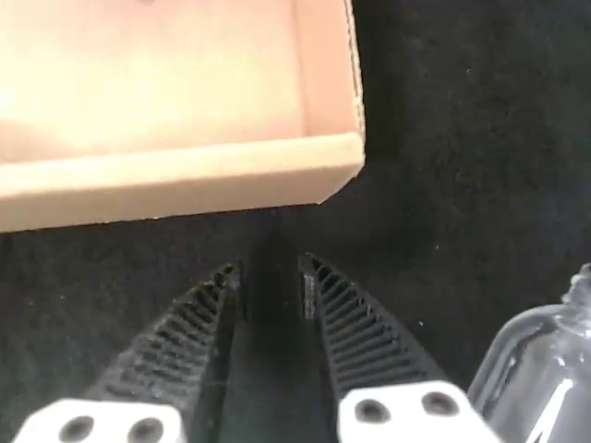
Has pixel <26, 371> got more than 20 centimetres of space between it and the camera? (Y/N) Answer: N
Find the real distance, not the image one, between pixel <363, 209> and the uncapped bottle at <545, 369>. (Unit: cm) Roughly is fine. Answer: ~7 centimetres
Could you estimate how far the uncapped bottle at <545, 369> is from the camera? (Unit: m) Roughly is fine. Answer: Estimated at 0.13 metres.
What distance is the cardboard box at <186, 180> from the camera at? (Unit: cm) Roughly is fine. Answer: Around 9 centimetres.
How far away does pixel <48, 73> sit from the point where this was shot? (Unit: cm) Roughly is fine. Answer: It's about 14 centimetres away.
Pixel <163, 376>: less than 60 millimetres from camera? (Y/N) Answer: N
